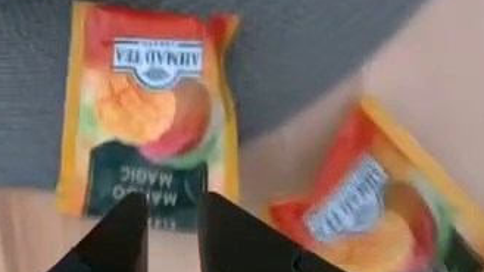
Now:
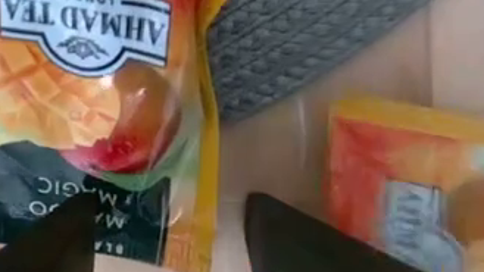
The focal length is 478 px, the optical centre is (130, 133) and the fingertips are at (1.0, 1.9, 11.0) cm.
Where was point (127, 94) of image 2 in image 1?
[179, 100]
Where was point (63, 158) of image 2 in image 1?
[138, 150]
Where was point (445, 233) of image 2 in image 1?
[380, 197]
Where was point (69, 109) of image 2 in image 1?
[145, 114]
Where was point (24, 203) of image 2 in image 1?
[110, 189]
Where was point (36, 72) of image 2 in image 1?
[128, 91]
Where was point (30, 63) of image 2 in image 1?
[125, 86]
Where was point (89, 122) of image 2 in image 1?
[156, 122]
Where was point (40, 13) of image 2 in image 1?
[134, 56]
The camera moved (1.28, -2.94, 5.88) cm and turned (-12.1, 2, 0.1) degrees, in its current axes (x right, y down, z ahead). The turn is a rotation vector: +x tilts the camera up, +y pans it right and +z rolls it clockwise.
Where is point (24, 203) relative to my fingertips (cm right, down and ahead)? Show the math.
Match in image 1: (110, 189)
Lens distortion: small
Without the rotation = (110, 189) rotated by (12.1, -2, -0.1) degrees = (93, 88)
Shift in y = 88 - 203 = -115 px
Pixels from centre = 88 - 133 = -45 px
Depth = (focal length × move down - pixels from centre × move ahead) / shift = (478 × (-2.94) - (-45) × 5.88) / (-115) = (-1405.32 - (-264.6)) / (-115) = -1140.72 / (-115) = 9.9 cm
Right of the camera = (x - centre x) × depth / focal length = (24 - 130) × 9.9 / 478 = -2.2 cm
Down from the camera = (y - centre y) × depth / focal length = (203 - 133) × 9.9 / 478 = 1.4 cm
Offset = (right, down, depth) - fingertips = (-2.2, 1.4, 9.9) - (1.0, 1.9, 11.0) = (-3.2, -0.5, -1.1) cm
Between the fingers? maybe
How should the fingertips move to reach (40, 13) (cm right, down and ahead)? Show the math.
Match in image 1: (134, 56)
Lens distortion: small
Without the rotation = (134, 56) rotated by (12.1, -2, -0.1) degrees = (117, -53)
Shift in x = 117 - 40 = 77 px
Pixels from centre = 117 - 130 = -13 px
Depth = (focal length × move right - pixels from centre × move ahead) / shift = (478 × 1.28 - (-13) × 5.88) / 77 = (611.84 - (-76.44)) / 77 = 688.28 / 77 = 8.9 cm
Right of the camera = (x - centre x) × depth / focal length = (40 - 130) × 8.9 / 478 = -1.7 cm
Down from the camera = (y - centre y) × depth / focal length = (13 - 133) × 8.9 / 478 = -2.2 cm
Offset = (right, down, depth) - fingertips = (-1.7, -2.2, 8.9) - (1.0, 1.9, 11.0) = (-2.7, -4.1, -2.1) cm
Between the fingers? no
